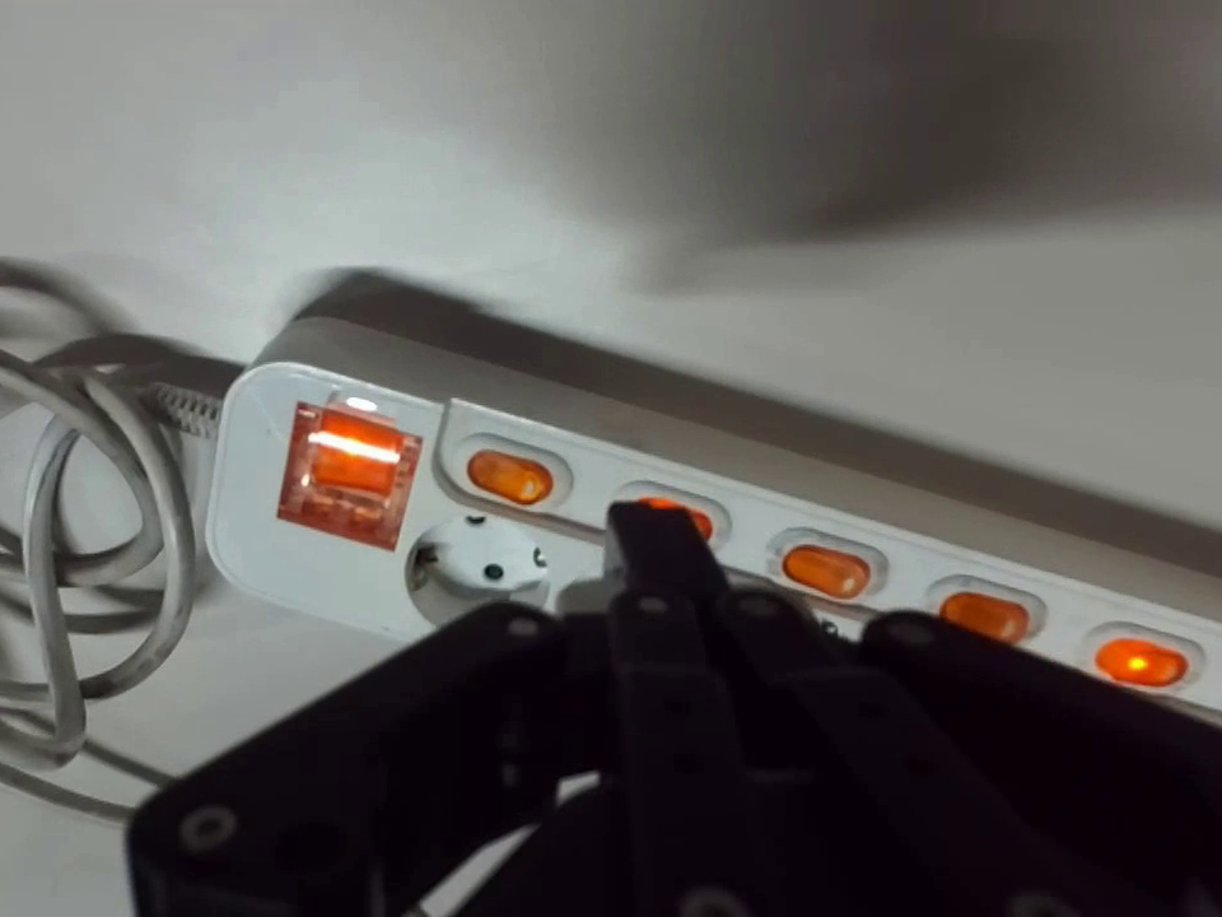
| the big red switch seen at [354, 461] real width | 3 cm. |
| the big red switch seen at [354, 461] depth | 24 cm. |
